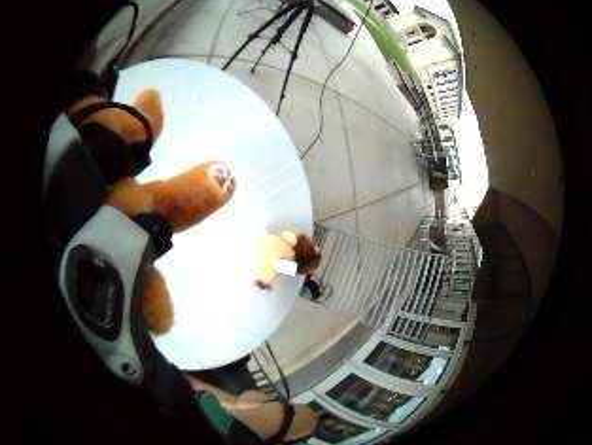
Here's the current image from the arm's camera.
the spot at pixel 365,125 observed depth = 174.8 cm
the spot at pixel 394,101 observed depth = 235.9 cm
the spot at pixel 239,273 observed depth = 27.8 cm
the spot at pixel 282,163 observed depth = 30.3 cm
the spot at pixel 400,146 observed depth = 243.8 cm
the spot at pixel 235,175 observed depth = 25.5 cm
